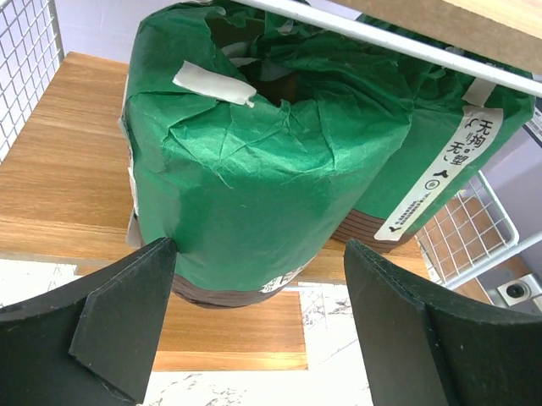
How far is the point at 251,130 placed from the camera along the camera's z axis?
0.108m

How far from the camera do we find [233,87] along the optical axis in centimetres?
11.1

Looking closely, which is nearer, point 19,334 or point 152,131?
point 19,334

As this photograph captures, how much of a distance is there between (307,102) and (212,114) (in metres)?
0.035

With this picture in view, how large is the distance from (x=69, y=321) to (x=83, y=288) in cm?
2.2

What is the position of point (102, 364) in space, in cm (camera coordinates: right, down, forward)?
(-4.3, 3.9, 8.2)

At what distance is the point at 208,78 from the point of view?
0.363ft

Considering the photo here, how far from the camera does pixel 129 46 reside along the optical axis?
34.8 cm

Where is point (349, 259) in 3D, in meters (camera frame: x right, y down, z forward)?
(0.032, 0.022, 0.139)

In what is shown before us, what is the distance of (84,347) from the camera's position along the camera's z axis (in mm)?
74

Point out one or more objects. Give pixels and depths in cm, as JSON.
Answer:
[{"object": "green-wrapped roll", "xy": [254, 161], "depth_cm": 10.3}, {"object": "shelf", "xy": [68, 169], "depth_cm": 20.9}]

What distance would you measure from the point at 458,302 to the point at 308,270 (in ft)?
0.463

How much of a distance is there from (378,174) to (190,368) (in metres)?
0.320

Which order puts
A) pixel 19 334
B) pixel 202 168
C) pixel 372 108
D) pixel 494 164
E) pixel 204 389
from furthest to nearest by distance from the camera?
pixel 494 164
pixel 204 389
pixel 372 108
pixel 202 168
pixel 19 334

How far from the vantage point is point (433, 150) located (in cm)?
16.6

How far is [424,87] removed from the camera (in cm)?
15.7

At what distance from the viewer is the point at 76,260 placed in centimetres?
18.1

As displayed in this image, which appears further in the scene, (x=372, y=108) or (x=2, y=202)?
(x=2, y=202)
